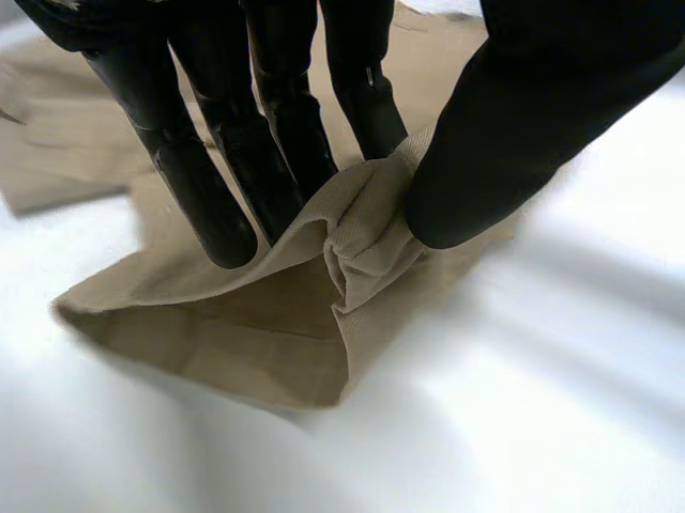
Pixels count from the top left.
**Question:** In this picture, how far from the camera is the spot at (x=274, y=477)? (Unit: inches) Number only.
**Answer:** 9.1

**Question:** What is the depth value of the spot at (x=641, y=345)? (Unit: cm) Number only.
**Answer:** 25.5

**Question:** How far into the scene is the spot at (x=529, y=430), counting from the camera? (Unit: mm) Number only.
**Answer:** 234

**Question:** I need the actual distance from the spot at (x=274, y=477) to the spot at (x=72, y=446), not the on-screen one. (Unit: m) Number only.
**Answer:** 0.124

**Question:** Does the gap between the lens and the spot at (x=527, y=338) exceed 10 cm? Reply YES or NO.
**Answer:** YES

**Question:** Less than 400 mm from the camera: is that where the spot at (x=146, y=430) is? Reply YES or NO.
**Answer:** YES

